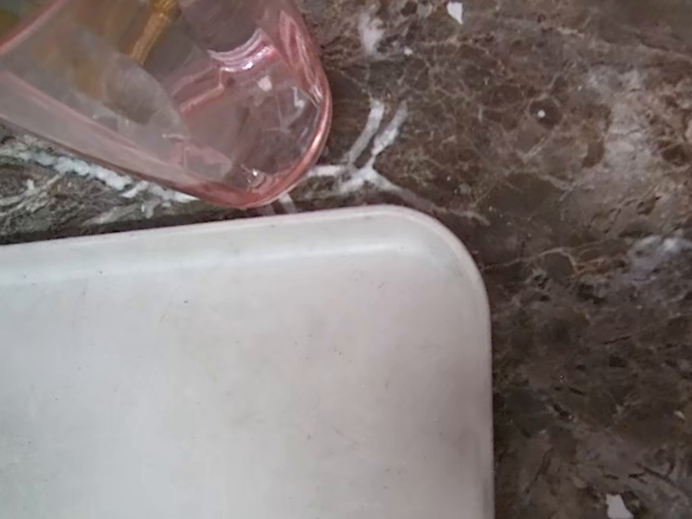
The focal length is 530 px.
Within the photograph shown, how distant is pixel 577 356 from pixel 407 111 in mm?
96

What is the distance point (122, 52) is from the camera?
0.128m

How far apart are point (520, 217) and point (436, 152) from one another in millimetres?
36

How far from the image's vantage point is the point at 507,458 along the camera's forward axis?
14.2cm

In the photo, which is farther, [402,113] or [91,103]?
[402,113]

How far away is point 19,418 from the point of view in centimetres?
21.8

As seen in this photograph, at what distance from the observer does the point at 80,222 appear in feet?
0.775

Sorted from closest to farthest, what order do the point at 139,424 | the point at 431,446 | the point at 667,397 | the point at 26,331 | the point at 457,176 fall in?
the point at 667,397
the point at 431,446
the point at 457,176
the point at 139,424
the point at 26,331

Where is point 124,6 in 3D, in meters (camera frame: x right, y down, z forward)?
(-0.040, -0.044, 0.121)

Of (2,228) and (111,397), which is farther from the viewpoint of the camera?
(2,228)

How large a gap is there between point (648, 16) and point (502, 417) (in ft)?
0.407

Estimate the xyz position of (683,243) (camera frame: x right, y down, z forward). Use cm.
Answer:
(9.6, -0.5, 13.6)

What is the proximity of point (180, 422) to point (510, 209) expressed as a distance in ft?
0.418

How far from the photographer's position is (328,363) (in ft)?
0.559

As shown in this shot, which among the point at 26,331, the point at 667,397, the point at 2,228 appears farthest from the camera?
the point at 2,228

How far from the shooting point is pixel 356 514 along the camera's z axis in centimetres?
15.4

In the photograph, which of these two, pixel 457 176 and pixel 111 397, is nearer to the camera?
pixel 457 176

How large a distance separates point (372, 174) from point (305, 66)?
0.036 metres

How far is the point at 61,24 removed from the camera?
4.58 inches

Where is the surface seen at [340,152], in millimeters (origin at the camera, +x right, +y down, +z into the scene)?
(0, -33, 193)

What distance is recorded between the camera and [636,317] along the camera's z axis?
0.447 ft

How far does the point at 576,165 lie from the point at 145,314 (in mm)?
155

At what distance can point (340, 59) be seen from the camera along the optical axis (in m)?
0.204
